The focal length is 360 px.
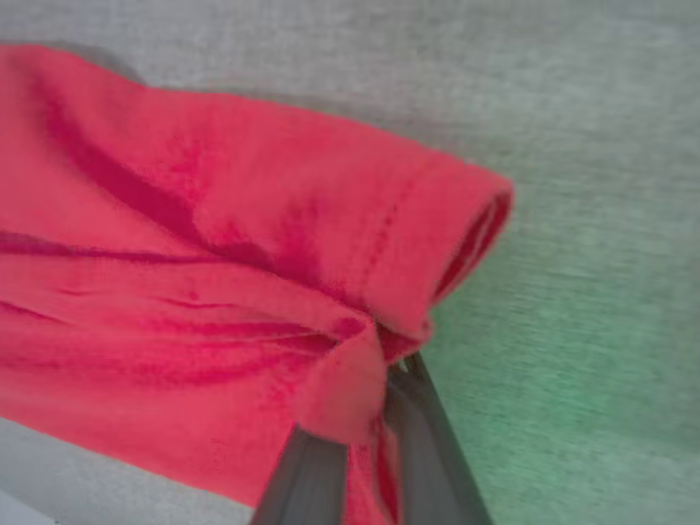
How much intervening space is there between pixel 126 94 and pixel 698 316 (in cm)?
15.8

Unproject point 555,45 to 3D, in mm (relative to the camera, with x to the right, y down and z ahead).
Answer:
(44, -47, 78)

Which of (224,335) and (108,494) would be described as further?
(108,494)

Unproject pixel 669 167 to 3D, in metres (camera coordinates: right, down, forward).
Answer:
(0.069, -0.021, 0.074)

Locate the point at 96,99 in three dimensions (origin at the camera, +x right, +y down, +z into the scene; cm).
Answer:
(-7.2, -4.6, 10.8)

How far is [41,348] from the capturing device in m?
0.14

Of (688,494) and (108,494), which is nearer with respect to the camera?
(688,494)

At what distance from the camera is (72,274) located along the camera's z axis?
11.9 centimetres

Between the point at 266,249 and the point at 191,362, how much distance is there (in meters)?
0.05

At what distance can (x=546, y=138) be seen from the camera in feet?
0.27

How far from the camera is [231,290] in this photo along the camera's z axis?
0.10 meters

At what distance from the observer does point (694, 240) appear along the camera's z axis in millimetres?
75

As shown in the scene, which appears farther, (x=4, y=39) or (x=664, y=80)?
(x=4, y=39)

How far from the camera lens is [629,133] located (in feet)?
0.25

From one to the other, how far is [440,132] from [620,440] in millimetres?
92

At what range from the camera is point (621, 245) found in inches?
3.12

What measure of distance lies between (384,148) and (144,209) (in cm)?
7.4

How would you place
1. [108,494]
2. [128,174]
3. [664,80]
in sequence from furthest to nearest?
[108,494] > [128,174] > [664,80]

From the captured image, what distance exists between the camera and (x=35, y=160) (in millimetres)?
109

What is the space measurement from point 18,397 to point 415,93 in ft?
0.65

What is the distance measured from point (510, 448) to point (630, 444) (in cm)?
3.0

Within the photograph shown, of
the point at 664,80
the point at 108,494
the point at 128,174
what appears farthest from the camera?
the point at 108,494

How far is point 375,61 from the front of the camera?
0.292 feet
